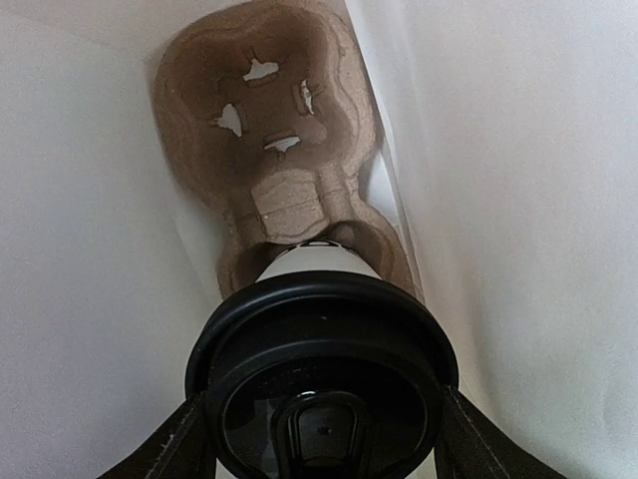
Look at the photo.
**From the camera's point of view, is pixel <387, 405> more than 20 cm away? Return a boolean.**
False

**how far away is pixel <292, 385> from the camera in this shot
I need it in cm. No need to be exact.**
Roughly 8 cm.

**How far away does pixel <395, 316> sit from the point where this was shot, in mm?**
Roughly 90 mm.

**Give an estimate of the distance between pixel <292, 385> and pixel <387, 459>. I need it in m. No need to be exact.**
Roughly 0.04 m.

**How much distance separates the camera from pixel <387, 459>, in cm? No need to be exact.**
Roughly 8 cm.

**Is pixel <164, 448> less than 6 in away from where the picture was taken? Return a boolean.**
True

